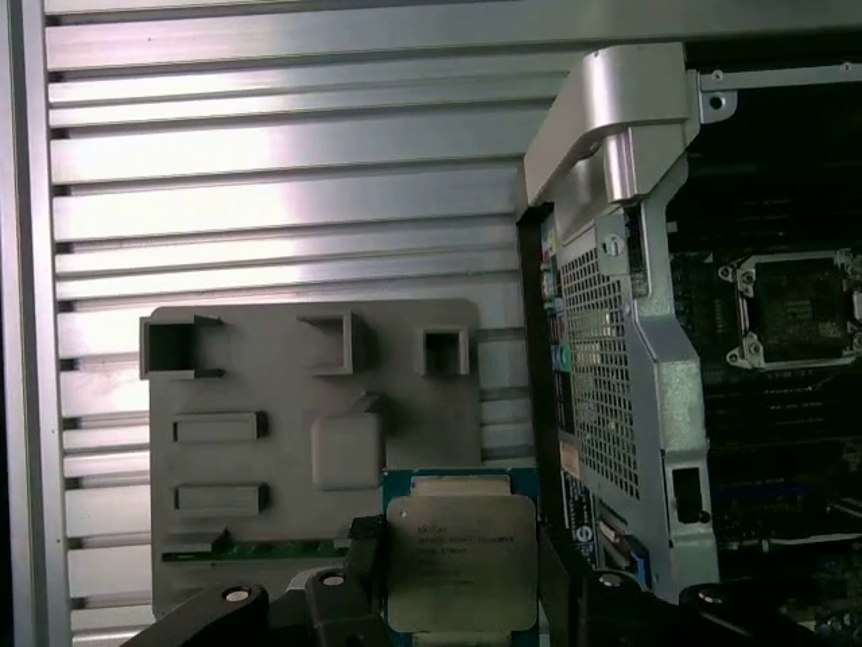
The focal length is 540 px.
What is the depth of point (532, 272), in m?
0.35
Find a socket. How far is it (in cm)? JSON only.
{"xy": [795, 306], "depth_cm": 34.6}
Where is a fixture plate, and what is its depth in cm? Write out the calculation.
Position in the image: (270, 405)
Opposite edges: (150, 462), (480, 445)
Apparent size = √((480 − 150)² + (462 − 445)²) = 330 px
True size ≈ 21.8 cm
Distance = focal length × true size ÷ apparent size = 540 × 21.8 ÷ 330 = 35.7 cm
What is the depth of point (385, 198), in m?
0.37
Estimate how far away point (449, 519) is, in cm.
15.0
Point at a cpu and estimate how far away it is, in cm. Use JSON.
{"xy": [461, 558], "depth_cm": 14.9}
